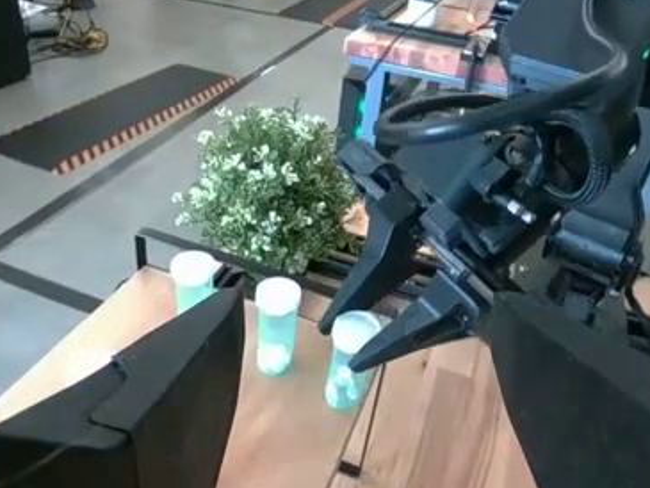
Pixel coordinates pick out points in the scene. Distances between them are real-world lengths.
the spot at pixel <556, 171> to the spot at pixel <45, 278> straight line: 1.90 meters
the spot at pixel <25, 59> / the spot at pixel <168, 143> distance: 1.18 meters
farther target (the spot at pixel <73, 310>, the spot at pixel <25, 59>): The spot at pixel <25, 59>
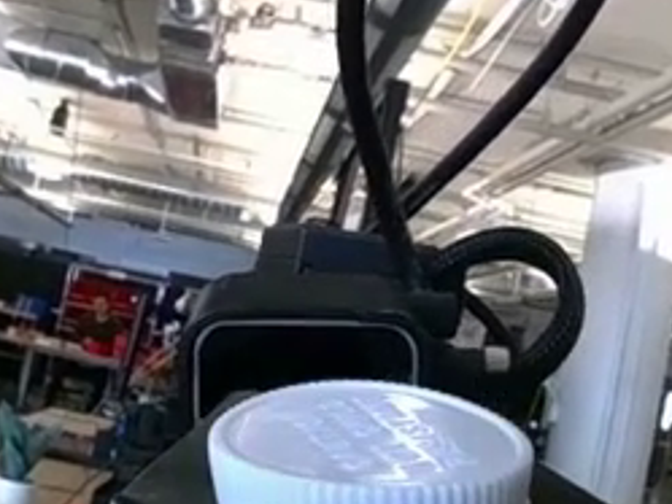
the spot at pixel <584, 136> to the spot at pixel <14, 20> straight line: 3.39 meters
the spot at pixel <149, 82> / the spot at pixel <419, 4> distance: 2.86 meters
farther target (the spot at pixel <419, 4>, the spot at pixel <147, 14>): The spot at pixel <147, 14>
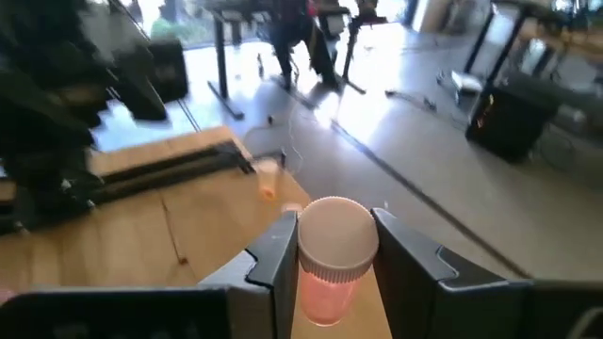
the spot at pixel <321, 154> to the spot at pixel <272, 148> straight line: 0.36 meters
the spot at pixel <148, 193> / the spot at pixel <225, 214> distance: 0.31 meters
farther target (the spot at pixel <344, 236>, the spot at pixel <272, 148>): The spot at pixel <272, 148>
